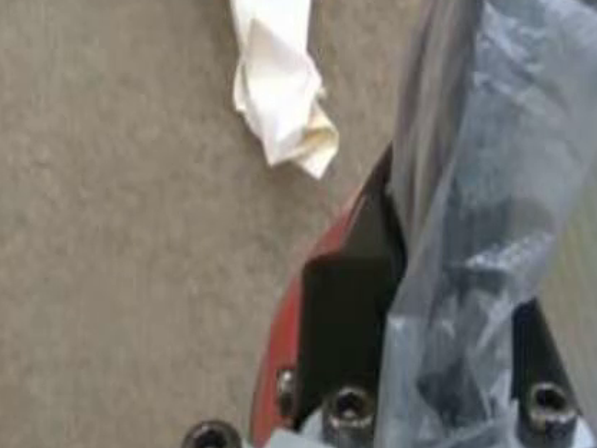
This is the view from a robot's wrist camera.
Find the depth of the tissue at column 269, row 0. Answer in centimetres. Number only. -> 51.0
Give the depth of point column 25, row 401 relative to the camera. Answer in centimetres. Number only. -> 41.4
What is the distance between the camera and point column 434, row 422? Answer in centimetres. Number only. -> 9.7
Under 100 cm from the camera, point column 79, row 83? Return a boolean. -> True
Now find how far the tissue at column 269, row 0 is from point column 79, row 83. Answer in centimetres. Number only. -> 14.1
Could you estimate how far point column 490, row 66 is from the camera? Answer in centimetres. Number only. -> 10.1
